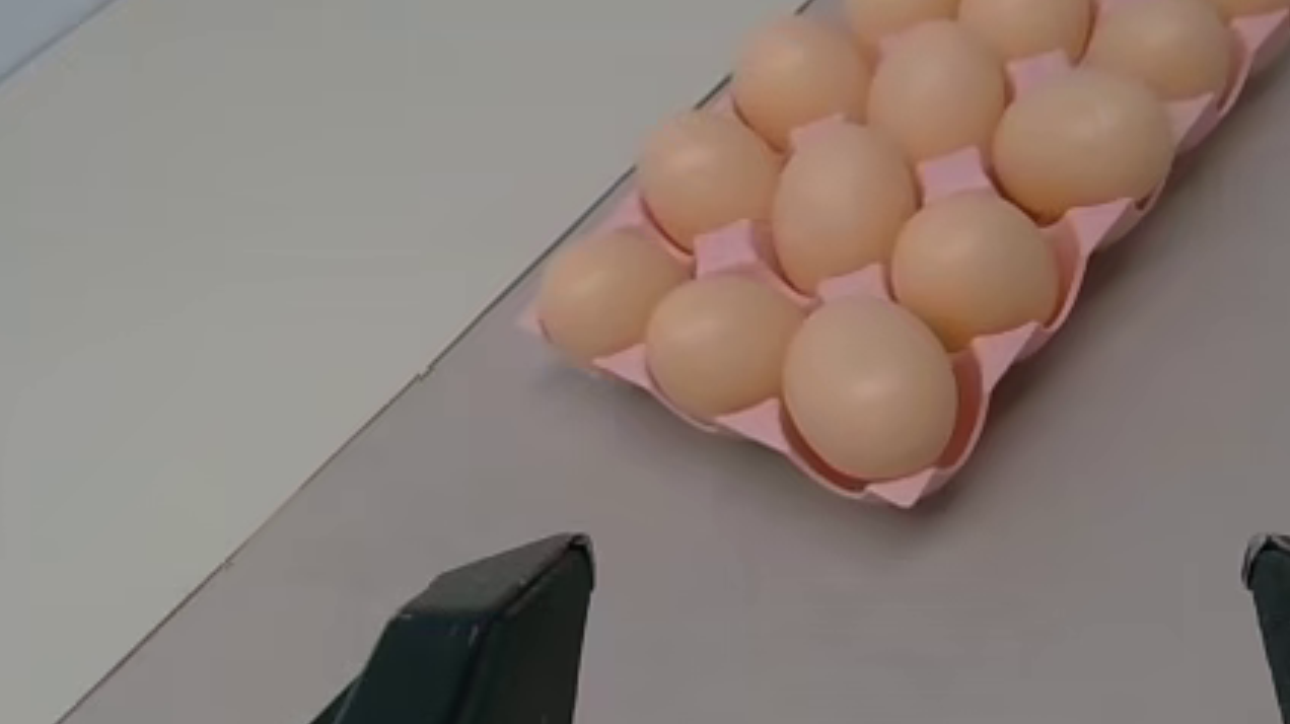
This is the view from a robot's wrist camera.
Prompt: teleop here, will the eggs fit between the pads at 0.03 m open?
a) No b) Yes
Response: a

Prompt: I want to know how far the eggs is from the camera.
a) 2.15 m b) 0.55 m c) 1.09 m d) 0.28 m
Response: d

